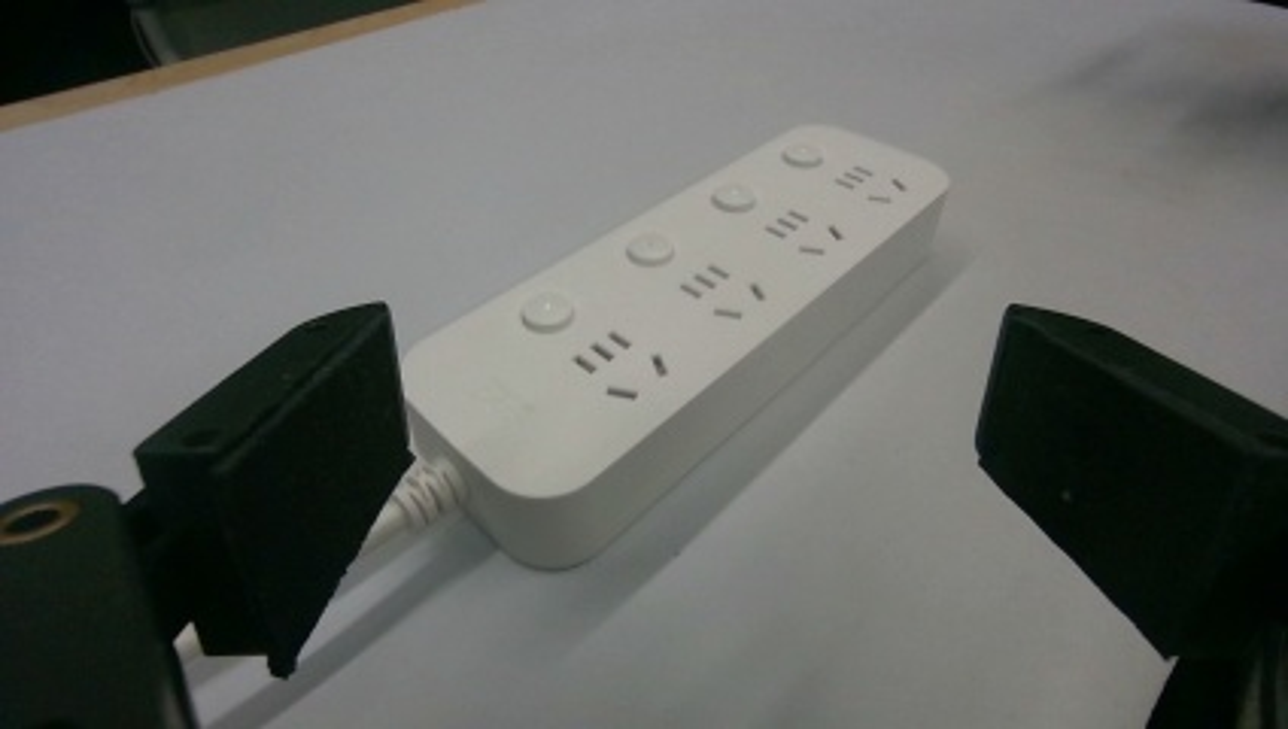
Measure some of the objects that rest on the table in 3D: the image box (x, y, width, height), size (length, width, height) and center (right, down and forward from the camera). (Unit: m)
white power strip: [404, 128, 544, 440]; [0.199, 0.070, 0.032]; [0.023, -0.020, 0.213] m

